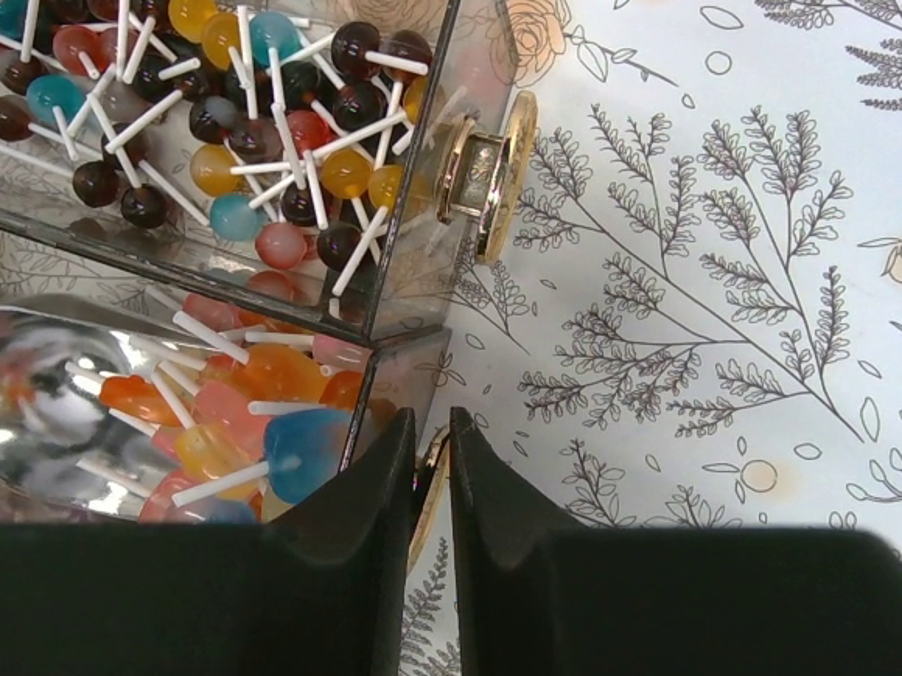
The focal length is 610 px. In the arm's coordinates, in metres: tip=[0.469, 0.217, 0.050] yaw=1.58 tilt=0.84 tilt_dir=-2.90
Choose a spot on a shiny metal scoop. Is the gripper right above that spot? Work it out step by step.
Shiny metal scoop: pixel (25, 420)
Where the gripper would land: (461, 398)
Offset right in the image ≈ -0.111 m
Offset up in the image ≈ -0.002 m
Image right, in the arm's axes = (cos(yaw), sin(yaw)) = (cos(1.58), sin(1.58)) = (-0.009, 1.000)
Image up, in the arm's axes = (-sin(yaw), cos(yaw)) = (-1.000, -0.009)
Move = offset right * image right + offset up * image up = -0.111 * (-0.009, 1.000) + (-0.002) * (-1.000, -0.009) = (0.003, -0.111) m
Goal = tip + move = (0.469, 0.217) + (0.003, -0.111) = (0.472, 0.106) m
Distance to move = sqrt(0.003^2 + (-0.111)^2) = 0.111 m
Lined up (within 0.02 m)? 0.111 >= 0.02, so no
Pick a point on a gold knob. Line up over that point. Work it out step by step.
Gold knob: pixel (485, 165)
Where the gripper would land: (461, 398)
Offset right in the image ≈ 0.016 m
Offset up in the image ≈ 0.059 m
Image right, in the arm's axes = (cos(yaw), sin(yaw)) = (cos(1.58), sin(1.58)) = (-0.009, 1.000)
Image up, in the arm's axes = (-sin(yaw), cos(yaw)) = (-1.000, -0.009)
Move = offset right * image right + offset up * image up = 0.016 * (-0.009, 1.000) + 0.059 * (-1.000, -0.009) = (-0.059, 0.015) m
Goal = tip + move = (0.469, 0.217) + (-0.059, 0.015) = (0.410, 0.232) m
Distance to move = sqrt((-0.059)^2 + 0.015^2) = 0.061 m
Already lined up (within 0.02 m)? 0.061 >= 0.02, so no
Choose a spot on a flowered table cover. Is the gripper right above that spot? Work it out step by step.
Flowered table cover: pixel (692, 350)
Where the gripper would land: (461, 398)
Offset right in the image ≈ 0.065 m
Offset up in the image ≈ 0.016 m
Image right, in the arm's axes = (cos(yaw), sin(yaw)) = (cos(1.58), sin(1.58)) = (-0.009, 1.000)
Image up, in the arm's axes = (-sin(yaw), cos(yaw)) = (-1.000, -0.009)
Move = offset right * image right + offset up * image up = 0.065 * (-0.009, 1.000) + 0.016 * (-1.000, -0.009) = (-0.017, 0.065) m
Goal = tip + move = (0.469, 0.217) + (-0.017, 0.065) = (0.452, 0.282) m
Distance to move = sqrt((-0.017)^2 + 0.065^2) = 0.067 m
Lined up (within 0.02 m)? 0.067 >= 0.02, so no
